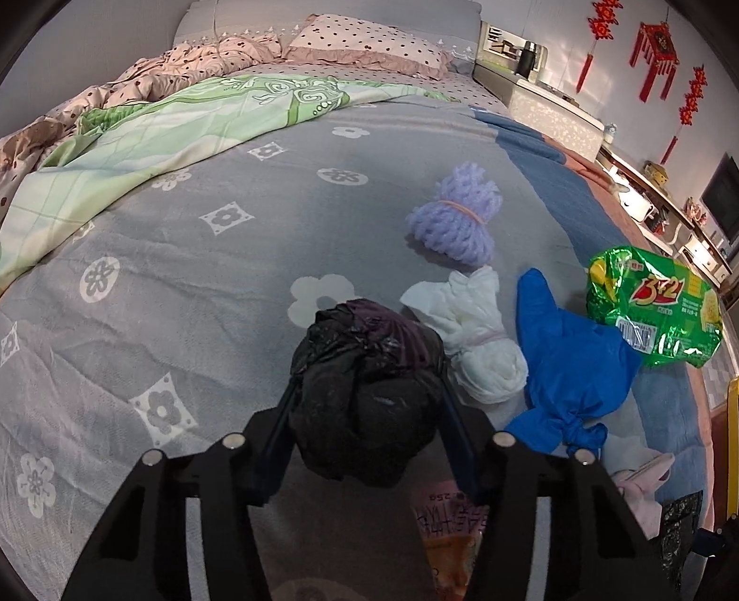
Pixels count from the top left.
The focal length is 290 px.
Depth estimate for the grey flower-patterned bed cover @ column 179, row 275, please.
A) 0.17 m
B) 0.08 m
A) 0.17 m
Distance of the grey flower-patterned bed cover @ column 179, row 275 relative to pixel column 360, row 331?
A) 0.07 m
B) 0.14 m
B) 0.14 m
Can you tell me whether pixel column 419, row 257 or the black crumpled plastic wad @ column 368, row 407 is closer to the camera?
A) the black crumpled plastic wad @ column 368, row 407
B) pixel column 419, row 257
A) the black crumpled plastic wad @ column 368, row 407
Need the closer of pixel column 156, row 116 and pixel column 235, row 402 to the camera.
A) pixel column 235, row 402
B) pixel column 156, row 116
A) pixel column 235, row 402
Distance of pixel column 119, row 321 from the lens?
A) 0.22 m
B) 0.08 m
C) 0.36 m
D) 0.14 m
D) 0.14 m
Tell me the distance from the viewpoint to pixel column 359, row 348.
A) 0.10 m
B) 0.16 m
A) 0.10 m
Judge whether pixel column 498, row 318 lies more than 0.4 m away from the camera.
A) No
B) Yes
A) No
